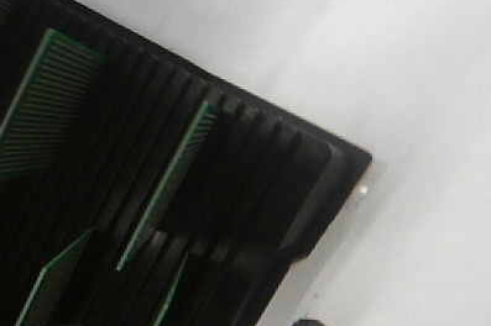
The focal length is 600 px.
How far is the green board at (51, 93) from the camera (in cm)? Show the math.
True size ≈ 5.8 cm
Edges: (13, 174), (76, 42)
Apparent size = √((76 − 13)² + (174 − 42)²) = 146 px
Depth = focal length × true size / apparent size = 600 × 5.8 / 146 = 23.8 cm
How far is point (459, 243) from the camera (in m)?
0.246
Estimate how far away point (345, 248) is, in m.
0.262
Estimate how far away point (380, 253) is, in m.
0.257
